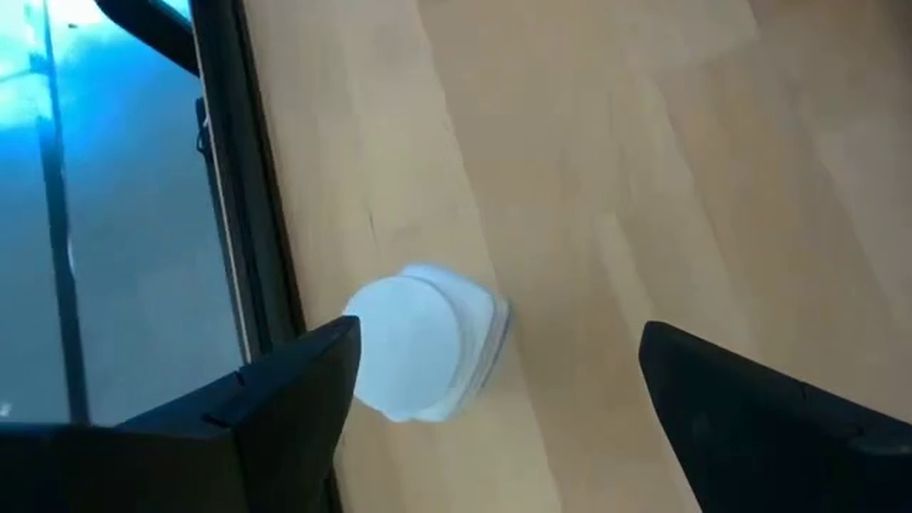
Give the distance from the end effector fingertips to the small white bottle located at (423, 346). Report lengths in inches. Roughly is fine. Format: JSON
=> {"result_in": 1}
